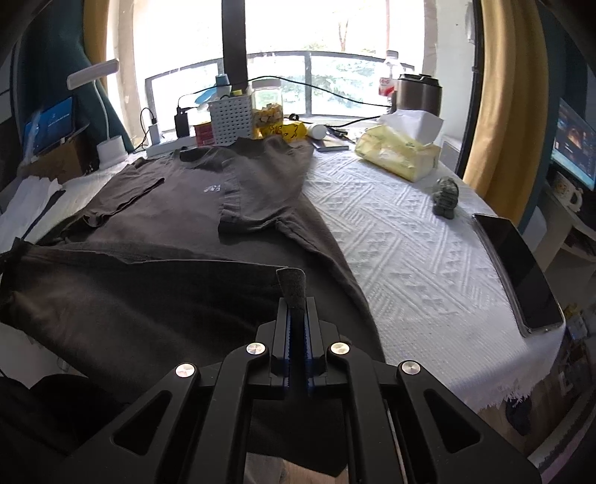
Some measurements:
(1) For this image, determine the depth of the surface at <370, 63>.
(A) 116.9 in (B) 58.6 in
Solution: B
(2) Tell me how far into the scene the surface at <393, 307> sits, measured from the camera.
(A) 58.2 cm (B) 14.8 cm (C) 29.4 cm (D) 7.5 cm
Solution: B
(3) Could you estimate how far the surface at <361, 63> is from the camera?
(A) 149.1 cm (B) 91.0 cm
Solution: A
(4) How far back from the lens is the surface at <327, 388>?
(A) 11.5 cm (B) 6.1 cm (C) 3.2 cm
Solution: B
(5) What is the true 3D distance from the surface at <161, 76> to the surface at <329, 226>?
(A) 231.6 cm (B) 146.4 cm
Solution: A
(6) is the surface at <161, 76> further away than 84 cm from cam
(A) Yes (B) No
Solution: A
